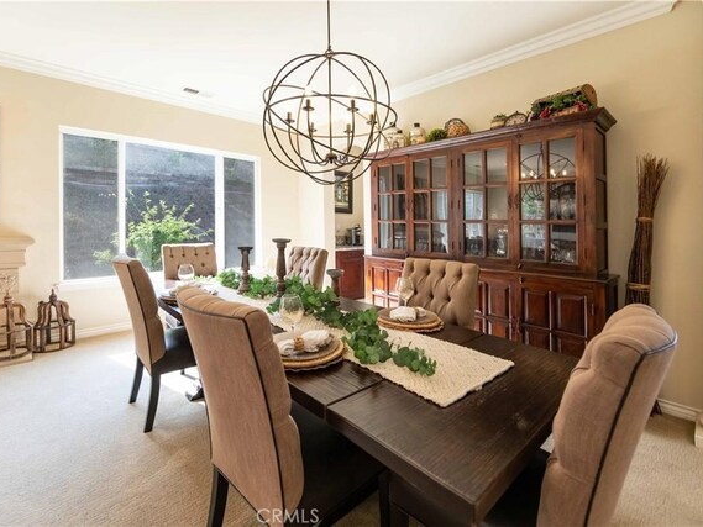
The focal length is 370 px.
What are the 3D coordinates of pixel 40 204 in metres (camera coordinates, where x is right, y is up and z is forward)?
(-3.13, 0.59, 3.63)

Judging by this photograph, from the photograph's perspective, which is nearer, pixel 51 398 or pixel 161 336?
pixel 161 336

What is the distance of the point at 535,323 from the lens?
2.72 m

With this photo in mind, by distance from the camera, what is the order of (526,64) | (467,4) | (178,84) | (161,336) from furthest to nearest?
1. (178,84)
2. (526,64)
3. (467,4)
4. (161,336)

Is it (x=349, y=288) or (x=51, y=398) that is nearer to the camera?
(x=51, y=398)

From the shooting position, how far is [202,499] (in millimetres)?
1696

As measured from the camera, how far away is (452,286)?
2.10 metres

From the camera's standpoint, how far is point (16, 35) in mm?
3000

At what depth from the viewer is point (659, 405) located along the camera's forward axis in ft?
8.35

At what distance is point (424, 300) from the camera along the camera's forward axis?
2246 millimetres

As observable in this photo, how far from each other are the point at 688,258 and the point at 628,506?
1678 mm

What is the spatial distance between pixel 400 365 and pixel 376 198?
2721 mm

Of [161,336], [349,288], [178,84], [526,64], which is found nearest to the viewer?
[161,336]

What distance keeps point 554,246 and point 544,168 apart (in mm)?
575

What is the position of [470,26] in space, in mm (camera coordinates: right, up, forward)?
(919, 1840, 2850)

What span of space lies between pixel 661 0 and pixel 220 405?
3528 mm

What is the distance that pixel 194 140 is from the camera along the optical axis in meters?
4.66

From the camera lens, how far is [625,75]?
266 cm

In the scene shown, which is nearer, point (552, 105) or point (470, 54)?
point (552, 105)

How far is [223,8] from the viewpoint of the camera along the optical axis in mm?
2607

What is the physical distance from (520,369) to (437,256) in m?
2.07

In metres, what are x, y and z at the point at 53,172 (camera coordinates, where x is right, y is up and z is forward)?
(-3.05, 0.93, 3.71)

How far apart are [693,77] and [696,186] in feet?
2.32
